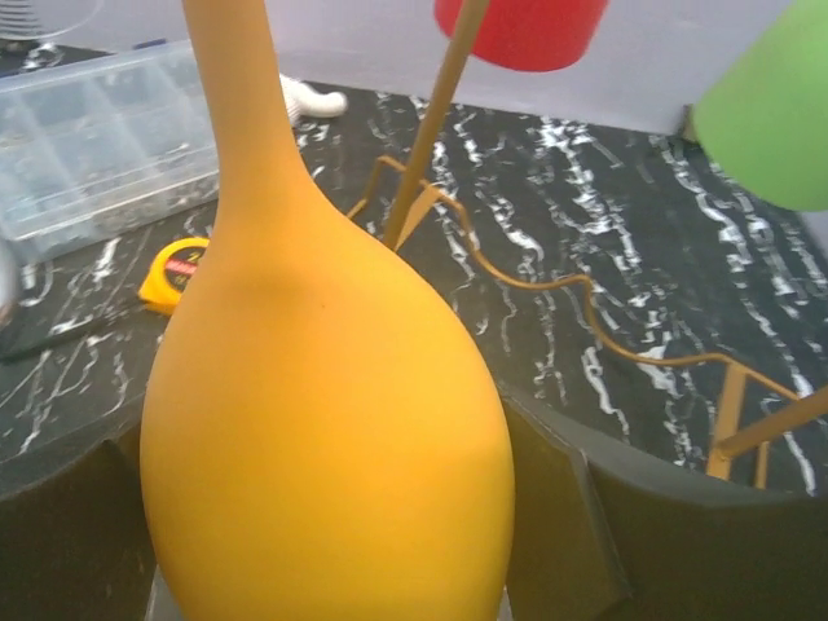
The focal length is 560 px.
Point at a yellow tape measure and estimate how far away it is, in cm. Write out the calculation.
Location: (175, 261)
Edge pixels: (152, 309), (188, 238)
Span in the image = √((188 − 152)² + (309 − 238)²) = 80 px
Real span ≈ 5.4 cm
Depth = focal length × real span ÷ span in the image = 560 × 5.4 ÷ 80 = 37.8 cm
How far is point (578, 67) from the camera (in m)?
0.54
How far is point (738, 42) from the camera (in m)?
0.52
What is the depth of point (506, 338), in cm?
40.0
